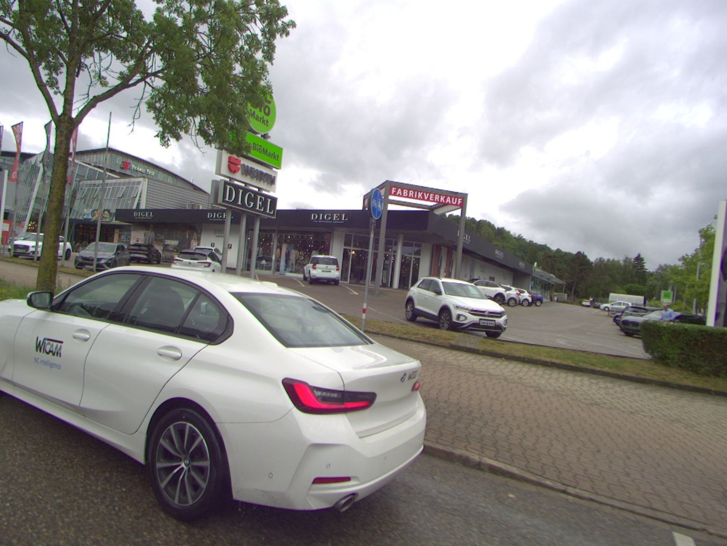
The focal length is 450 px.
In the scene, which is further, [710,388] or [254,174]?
[254,174]

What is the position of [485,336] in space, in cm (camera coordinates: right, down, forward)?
(375, 188, 1396)

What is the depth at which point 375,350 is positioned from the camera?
3.14 metres

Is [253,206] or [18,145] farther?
[18,145]

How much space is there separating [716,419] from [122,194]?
49120 millimetres

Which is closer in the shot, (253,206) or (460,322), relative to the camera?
(460,322)

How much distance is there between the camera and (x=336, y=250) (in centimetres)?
3030

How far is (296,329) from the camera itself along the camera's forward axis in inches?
105

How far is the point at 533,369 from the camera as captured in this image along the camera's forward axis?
9.74 m

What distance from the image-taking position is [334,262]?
25.9 metres

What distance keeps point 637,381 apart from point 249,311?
10.2 metres

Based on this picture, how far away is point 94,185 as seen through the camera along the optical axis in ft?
159

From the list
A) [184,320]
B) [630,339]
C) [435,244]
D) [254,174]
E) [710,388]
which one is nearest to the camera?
[184,320]

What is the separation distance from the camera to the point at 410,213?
25782 millimetres

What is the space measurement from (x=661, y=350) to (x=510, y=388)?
5.62 meters

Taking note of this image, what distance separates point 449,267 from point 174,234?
23.5 meters

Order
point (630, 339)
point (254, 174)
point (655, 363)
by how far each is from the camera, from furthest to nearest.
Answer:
1. point (630, 339)
2. point (254, 174)
3. point (655, 363)

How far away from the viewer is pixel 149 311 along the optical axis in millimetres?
3748

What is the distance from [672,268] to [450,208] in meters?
51.7

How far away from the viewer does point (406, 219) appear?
84.6ft

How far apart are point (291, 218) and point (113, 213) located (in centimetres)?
2567

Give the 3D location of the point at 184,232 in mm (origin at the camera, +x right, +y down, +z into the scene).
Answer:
(-15413, -3350, 37789)

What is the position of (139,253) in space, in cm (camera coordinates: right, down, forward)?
(-1686, -140, 3290)
